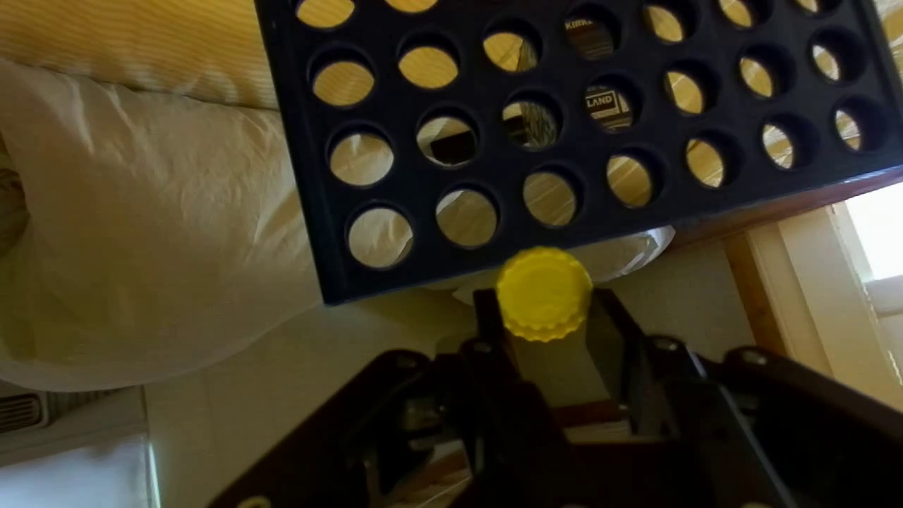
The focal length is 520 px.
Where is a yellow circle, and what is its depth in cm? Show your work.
Position in the image: (544, 293)
Edge pixels: (534, 247), (557, 338)
Size in the image = √((557 - 534)² + (338 - 247)²) = 94 px
Actual size ≈ 3.0 cm
Depth = focal length × actual size / size in the image = 520 × 3.0 / 94 = 16.6 cm
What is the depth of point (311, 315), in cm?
155.6
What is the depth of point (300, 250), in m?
0.494
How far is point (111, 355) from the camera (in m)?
0.469
